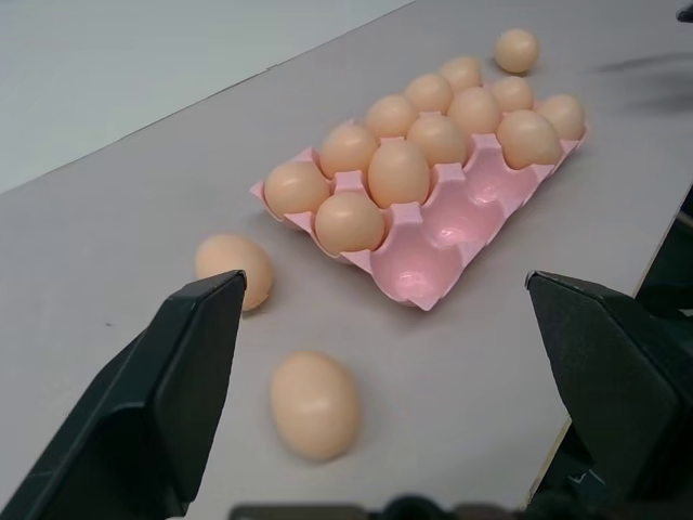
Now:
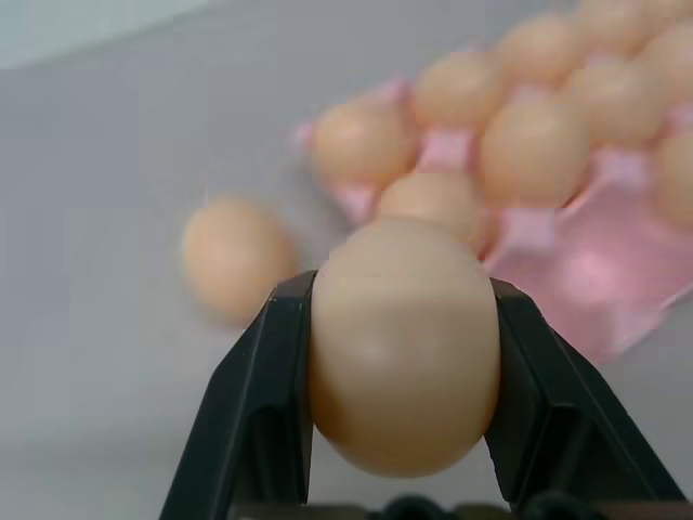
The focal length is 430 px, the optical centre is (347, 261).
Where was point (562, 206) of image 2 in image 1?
[423, 200]
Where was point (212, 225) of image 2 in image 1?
[217, 247]
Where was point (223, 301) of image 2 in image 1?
hidden
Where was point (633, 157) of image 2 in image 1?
[454, 166]
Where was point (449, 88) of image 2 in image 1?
[342, 146]
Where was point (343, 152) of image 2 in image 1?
[287, 192]
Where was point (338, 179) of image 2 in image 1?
[287, 209]
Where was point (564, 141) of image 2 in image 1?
[413, 163]
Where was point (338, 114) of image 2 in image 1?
[279, 171]
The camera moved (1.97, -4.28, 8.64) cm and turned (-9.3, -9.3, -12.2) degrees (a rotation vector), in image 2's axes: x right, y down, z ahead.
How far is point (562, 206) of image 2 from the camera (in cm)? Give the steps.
In image 1: (423, 200)
Lens distortion: small
Corrected for the turn = (423, 200) rotated by (9.3, 9.3, 12.2) degrees = (522, 149)
Parallax in y = 149 - 206 = -57 px
Pixels from centre = 149 - 261 = -112 px
Depth = (focal length * move down - pixels from centre * move ahead) / parallax = (430 * (-4.28) - (-112) * 8.64) / (-57) = (-1840.4 - (-967.68)) / (-57) = -872.72 / (-57) = 15.3 cm
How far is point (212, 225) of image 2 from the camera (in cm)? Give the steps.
In image 1: (217, 247)
Lens distortion: small
Corrected for the turn = (217, 247) rotated by (9.3, 9.3, 12.2) degrees = (301, 158)
Parallax in x = 301 - 212 = 89 px
Pixels from centre = 301 - 347 = -46 px
Depth = (focal length * move right - pixels from centre * move ahead) / parallax = (430 * 1.97 - (-46) * 8.64) / 89 = (847.1 - (-397.44)) / 89 = 1244.54 / 89 = 14.0 cm
